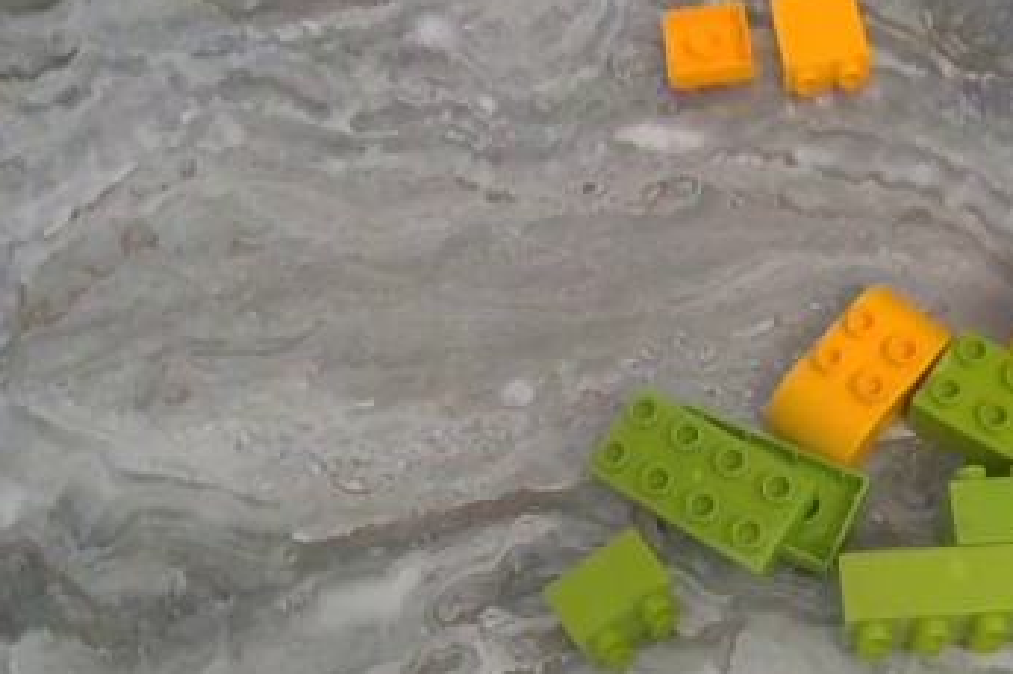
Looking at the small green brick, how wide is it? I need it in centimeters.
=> 3.3
